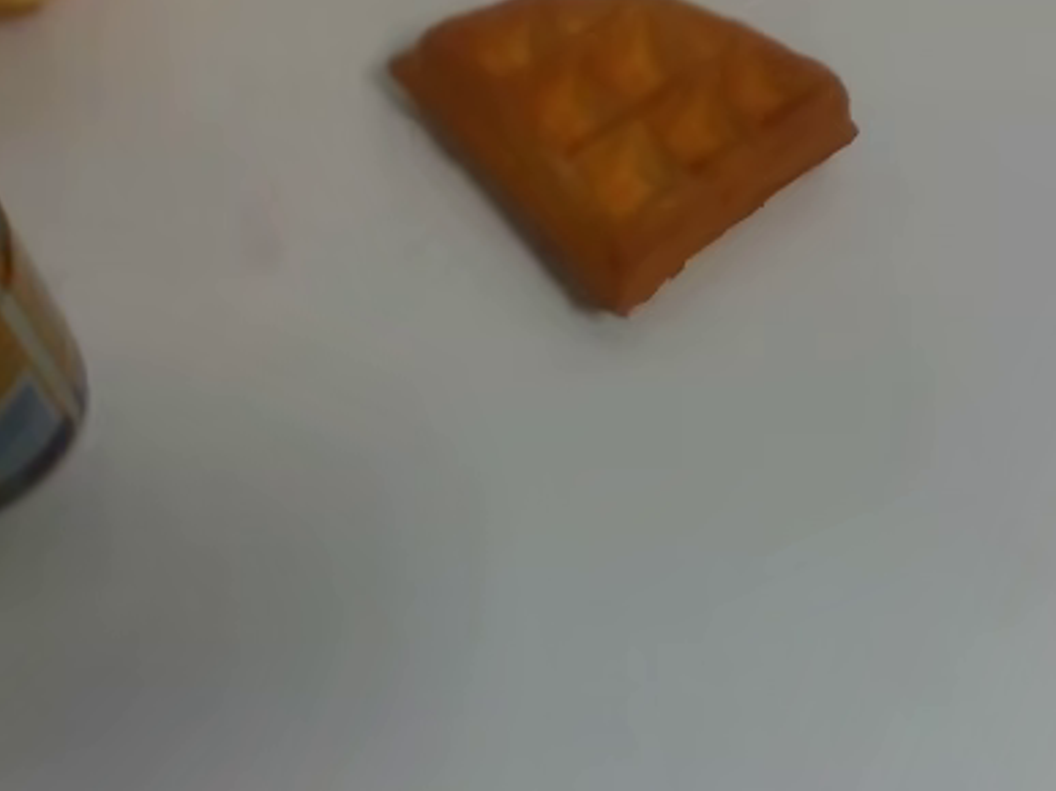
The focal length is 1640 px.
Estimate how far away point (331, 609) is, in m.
0.389
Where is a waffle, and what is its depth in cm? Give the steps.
Location: (623, 124)
Edges: (494, 201), (724, 17)
Apparent size = sqrt((724 - 494)**2 + (201 - 17)**2) = 295 px
Physical size ~ 7.4 cm
Depth = focal length * physical size / apparent size = 1640 * 7.4 / 295 = 41.1 cm
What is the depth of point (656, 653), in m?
0.402
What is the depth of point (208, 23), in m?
0.420
